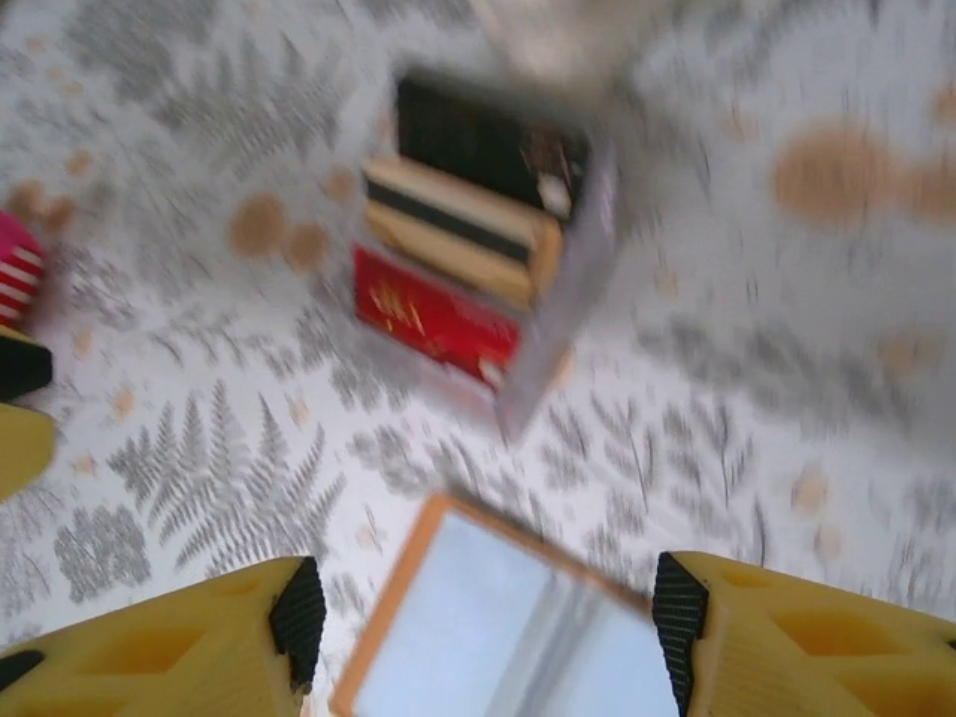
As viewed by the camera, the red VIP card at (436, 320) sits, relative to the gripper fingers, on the left.
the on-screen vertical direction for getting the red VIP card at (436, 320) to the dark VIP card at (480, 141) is up
